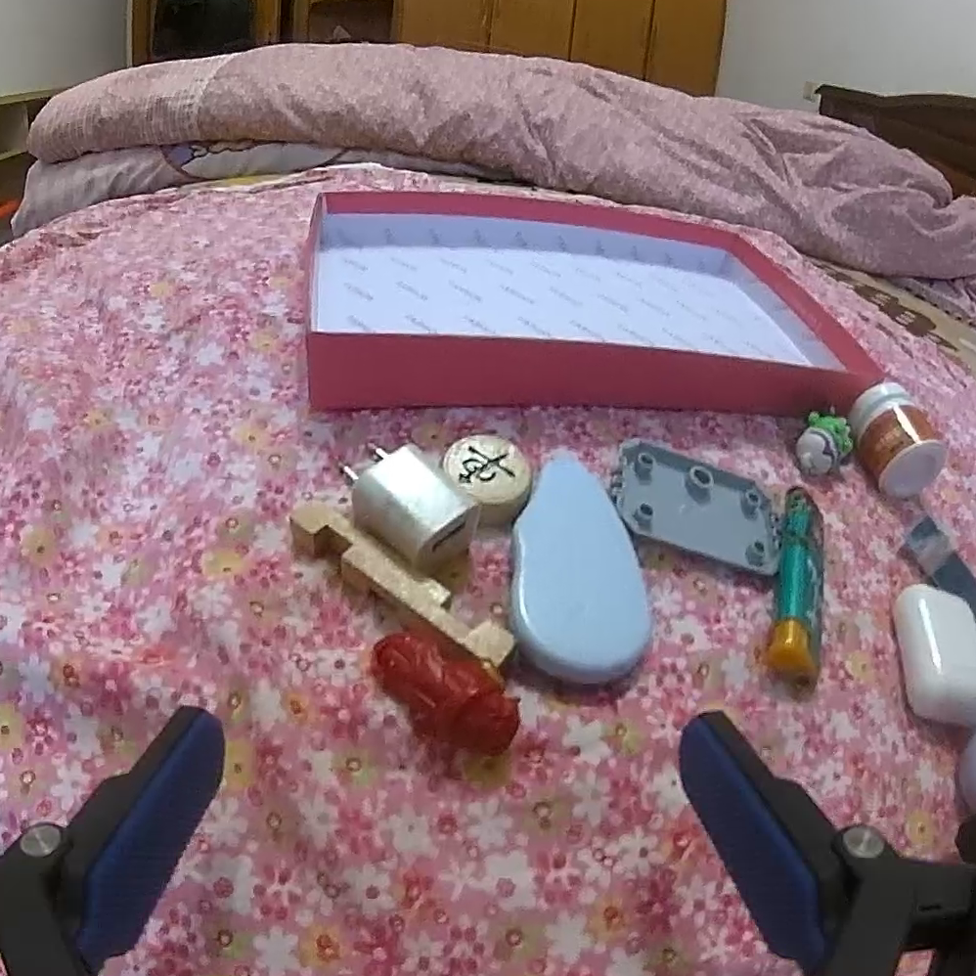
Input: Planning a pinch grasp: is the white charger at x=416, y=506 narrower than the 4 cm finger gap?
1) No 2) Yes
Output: 2
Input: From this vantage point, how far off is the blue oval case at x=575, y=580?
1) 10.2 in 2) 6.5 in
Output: 2
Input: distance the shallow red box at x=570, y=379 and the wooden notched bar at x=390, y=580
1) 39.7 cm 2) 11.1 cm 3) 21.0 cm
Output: 2
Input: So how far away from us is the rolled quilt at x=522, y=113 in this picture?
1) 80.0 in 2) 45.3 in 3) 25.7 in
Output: 3
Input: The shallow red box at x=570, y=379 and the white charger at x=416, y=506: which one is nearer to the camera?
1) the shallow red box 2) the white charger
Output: 2
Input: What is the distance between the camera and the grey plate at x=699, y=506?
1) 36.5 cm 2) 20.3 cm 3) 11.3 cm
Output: 2
